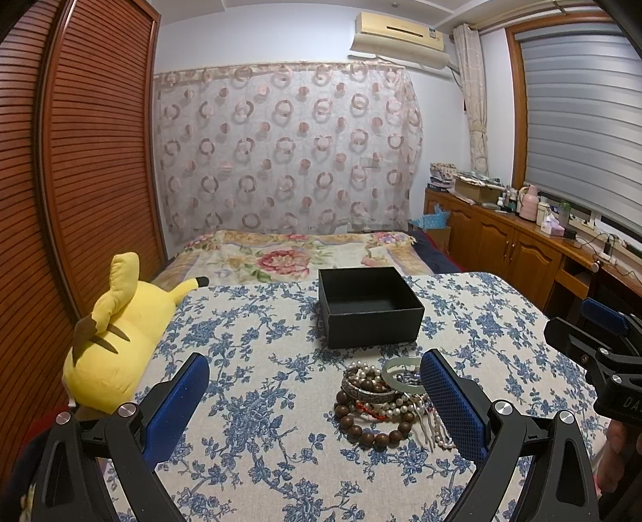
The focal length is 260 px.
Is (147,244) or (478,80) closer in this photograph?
(147,244)

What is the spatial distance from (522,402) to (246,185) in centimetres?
219.9

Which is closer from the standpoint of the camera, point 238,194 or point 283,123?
point 283,123

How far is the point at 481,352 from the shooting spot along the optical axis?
309 mm

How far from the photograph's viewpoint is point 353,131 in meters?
2.022

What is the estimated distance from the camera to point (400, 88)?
1894mm

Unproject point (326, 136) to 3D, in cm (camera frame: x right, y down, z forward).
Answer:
(4.6, -103.3, 201.9)

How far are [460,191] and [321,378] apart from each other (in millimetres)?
2016

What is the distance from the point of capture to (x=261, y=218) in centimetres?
220.0

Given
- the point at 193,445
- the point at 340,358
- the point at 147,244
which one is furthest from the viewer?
the point at 147,244

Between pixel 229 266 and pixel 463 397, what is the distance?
1208 mm

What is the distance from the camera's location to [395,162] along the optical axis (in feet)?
7.031

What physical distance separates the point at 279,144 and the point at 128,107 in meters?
1.350

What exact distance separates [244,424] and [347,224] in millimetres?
2197

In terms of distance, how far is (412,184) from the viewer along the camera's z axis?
2.291 metres

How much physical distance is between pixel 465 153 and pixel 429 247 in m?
1.400

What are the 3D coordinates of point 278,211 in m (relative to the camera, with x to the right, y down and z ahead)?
(-0.362, -0.425, 2.202)

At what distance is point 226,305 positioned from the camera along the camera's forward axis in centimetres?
42.0

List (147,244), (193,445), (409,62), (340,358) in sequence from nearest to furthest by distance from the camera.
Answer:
(193,445)
(340,358)
(147,244)
(409,62)

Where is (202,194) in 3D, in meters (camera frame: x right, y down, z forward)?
(-0.999, -0.580, 2.029)

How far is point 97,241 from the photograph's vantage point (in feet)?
2.205

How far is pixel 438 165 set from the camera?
7.126 ft

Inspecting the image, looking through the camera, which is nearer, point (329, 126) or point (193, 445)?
point (193, 445)
